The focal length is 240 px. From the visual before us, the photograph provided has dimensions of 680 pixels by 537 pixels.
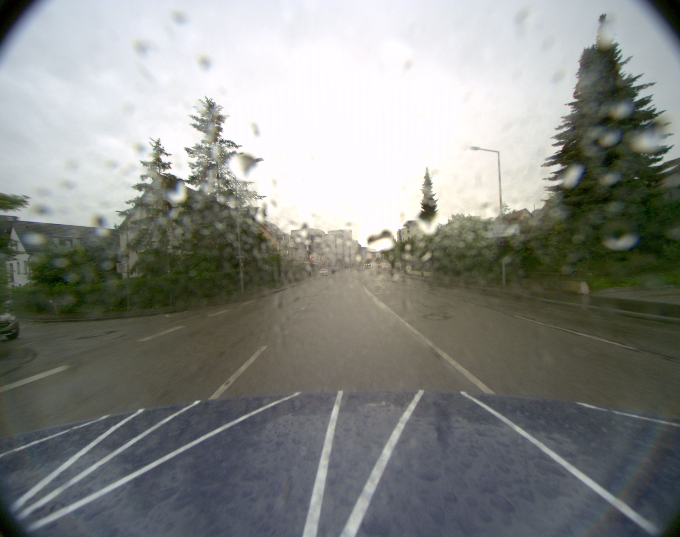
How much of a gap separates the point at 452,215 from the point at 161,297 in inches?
2288

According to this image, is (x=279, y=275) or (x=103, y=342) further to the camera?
(x=279, y=275)

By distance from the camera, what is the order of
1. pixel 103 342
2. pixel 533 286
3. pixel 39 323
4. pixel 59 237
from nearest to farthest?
pixel 103 342, pixel 533 286, pixel 39 323, pixel 59 237

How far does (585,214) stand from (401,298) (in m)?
14.7

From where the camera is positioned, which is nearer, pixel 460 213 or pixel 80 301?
pixel 80 301

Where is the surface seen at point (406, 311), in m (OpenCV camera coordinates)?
(2.42, 1.51, 8.84)

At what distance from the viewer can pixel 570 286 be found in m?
10.7

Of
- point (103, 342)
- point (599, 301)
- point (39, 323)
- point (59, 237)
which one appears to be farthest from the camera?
point (59, 237)

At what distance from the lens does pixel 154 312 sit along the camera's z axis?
528 inches

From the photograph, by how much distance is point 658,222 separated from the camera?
13237mm

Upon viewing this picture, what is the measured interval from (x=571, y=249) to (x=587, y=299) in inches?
364

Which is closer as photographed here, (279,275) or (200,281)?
(200,281)

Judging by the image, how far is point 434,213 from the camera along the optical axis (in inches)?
1444

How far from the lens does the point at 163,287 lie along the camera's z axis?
13.6 meters

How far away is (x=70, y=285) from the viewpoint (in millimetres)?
20589

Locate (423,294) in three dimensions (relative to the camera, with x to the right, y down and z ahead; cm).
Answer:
(482, 135, 1394)

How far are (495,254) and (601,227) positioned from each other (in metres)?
7.03

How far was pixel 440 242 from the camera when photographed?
2170 centimetres

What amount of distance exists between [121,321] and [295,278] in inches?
740

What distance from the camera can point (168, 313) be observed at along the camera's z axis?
38.7 ft

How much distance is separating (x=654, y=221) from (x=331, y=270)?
150 ft

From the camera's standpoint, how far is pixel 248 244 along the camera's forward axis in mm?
17141

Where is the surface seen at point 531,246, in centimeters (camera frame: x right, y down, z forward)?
(1123, -148, 1413)
